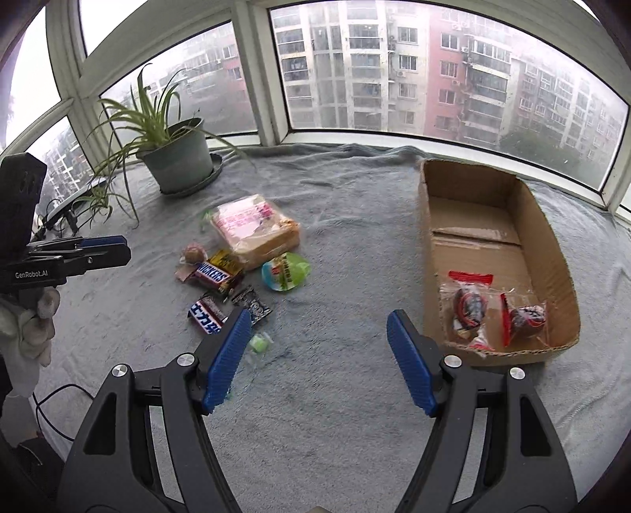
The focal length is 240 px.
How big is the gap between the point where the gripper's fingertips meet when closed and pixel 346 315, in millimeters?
108

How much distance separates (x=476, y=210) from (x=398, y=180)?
5.24 inches

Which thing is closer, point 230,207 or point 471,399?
point 471,399

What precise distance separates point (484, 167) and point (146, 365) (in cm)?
50.0

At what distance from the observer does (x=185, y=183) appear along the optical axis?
0.394m

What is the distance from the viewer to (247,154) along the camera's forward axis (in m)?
0.469

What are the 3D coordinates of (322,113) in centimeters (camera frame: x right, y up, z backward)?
(1.1, 27.2, -43.3)

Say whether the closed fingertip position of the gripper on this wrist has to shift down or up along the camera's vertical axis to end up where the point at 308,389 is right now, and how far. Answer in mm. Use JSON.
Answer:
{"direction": "down", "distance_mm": 85}

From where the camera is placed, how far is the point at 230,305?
248 millimetres

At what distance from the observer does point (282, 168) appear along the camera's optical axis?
41.8 centimetres

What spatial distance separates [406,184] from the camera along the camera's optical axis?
353 millimetres

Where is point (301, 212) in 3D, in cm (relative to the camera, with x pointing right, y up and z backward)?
(-2.2, 5.1, -33.4)

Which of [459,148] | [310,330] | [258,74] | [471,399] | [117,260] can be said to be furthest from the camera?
[459,148]

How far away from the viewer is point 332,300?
9.52 inches

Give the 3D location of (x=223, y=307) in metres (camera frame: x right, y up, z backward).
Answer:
(-0.102, -0.064, -0.248)

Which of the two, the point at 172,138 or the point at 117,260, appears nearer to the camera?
the point at 117,260

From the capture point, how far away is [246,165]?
445 mm

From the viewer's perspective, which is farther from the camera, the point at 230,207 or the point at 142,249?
the point at 142,249

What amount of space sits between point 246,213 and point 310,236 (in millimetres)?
84

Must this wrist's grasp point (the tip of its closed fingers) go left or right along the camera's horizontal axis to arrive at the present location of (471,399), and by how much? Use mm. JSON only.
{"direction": "right", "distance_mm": 45}

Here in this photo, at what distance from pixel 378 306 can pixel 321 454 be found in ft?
0.495

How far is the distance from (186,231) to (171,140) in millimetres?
191

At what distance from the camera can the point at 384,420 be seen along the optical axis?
0.524ft

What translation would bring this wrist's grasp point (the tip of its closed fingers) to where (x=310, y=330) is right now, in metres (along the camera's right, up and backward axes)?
(-0.008, -0.041, -0.094)

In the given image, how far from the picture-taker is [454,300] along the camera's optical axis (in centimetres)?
19.5

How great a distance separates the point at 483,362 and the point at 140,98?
59.6 cm

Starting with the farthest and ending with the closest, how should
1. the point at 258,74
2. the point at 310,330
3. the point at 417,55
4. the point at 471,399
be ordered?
the point at 258,74, the point at 417,55, the point at 310,330, the point at 471,399
